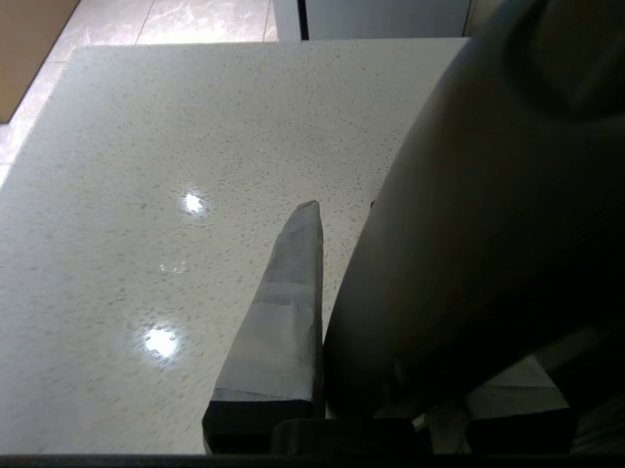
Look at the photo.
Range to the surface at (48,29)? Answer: Around 2.077 m.
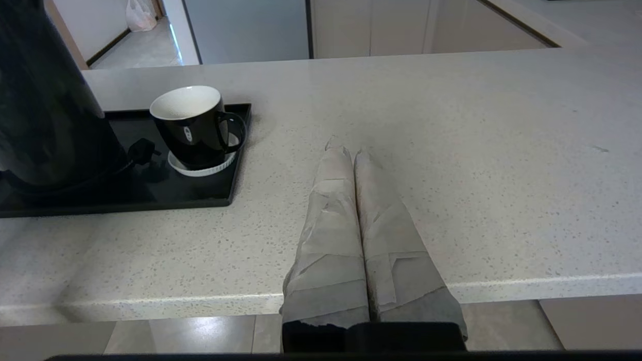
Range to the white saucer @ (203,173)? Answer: Around 0.444 m.
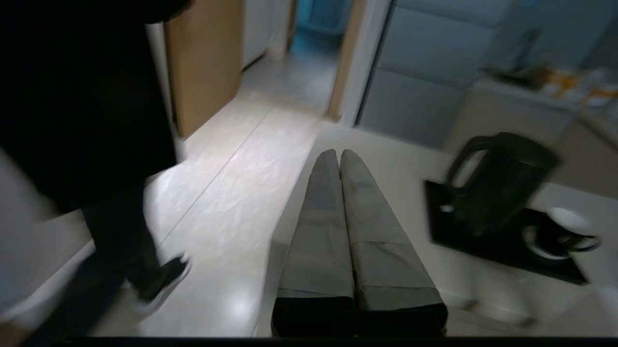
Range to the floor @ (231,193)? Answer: Around 2.029 m.
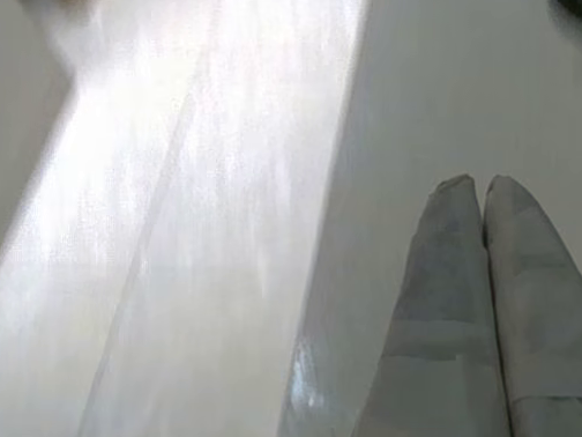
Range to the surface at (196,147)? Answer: Around 1.779 m.
